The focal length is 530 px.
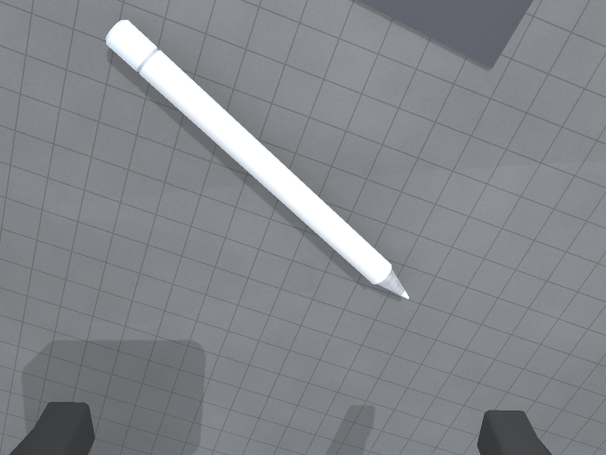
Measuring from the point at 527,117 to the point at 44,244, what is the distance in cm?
16.9

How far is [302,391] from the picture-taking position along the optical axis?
0.705 feet

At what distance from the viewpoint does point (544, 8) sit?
0.502ft

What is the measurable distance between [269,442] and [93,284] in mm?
100

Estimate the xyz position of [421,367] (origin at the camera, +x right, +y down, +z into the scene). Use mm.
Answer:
(46, 55, 208)

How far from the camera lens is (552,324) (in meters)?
0.199

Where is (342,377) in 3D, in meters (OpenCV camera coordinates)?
(0.016, 0.060, 0.211)

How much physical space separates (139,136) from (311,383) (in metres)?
0.116

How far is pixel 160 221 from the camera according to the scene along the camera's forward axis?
0.603 feet

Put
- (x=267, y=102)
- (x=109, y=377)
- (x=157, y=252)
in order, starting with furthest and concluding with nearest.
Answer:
(x=109, y=377) → (x=157, y=252) → (x=267, y=102)

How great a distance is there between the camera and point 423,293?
0.194 metres

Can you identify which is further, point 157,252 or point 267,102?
point 157,252

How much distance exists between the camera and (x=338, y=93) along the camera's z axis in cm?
16.4

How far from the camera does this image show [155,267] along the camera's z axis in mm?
192

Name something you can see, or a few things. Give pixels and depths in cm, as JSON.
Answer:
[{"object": "pen", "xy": [249, 153], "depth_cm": 16.3}]

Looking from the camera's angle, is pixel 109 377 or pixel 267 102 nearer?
pixel 267 102

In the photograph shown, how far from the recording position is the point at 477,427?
0.221 metres

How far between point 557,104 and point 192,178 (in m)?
0.118
